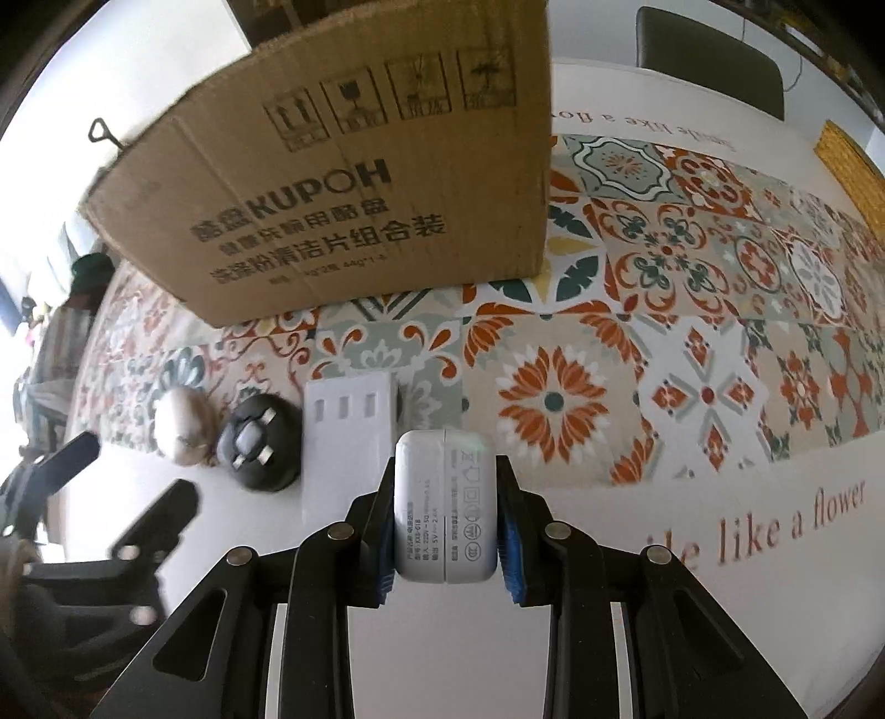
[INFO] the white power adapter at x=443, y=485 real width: 2.7 centimeters.
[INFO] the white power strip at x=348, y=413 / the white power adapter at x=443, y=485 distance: 8.6 centimeters.
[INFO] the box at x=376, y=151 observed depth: 10.1 centimeters.
